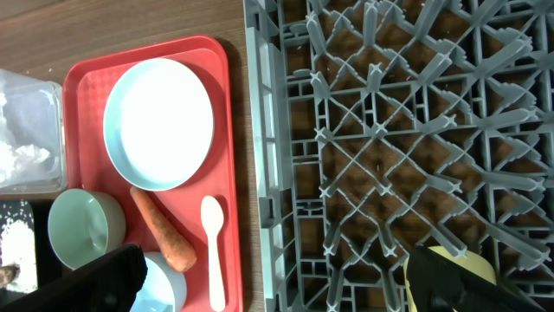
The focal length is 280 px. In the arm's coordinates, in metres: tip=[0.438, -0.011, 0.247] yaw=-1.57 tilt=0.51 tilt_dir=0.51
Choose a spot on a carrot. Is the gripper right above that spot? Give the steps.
Carrot: at (176, 247)
Spot straight below the gripper: (329, 188)
Error right in the image ≈ -0.199 m
Error up in the image ≈ -0.084 m
Image right, in the arm's axes = (cos(yaw), sin(yaw)) = (cos(-1.57), sin(-1.57)) = (0.001, -1.000)
Image up, in the arm's axes = (-sin(yaw), cos(yaw)) = (1.000, 0.001)
Move = error right · image right + error up · image up = -0.199 · (0.001, -1.000) + (-0.084) · (1.000, 0.001) = (-0.084, 0.199) m
Goal = tip + move = (0.438, -0.011) + (-0.084, 0.199) = (0.354, 0.188) m
Distance to move = √((-0.084)² + 0.199²) = 0.216 m
Lined up (within 0.02 m)? 0.216 ≥ 0.02, so no
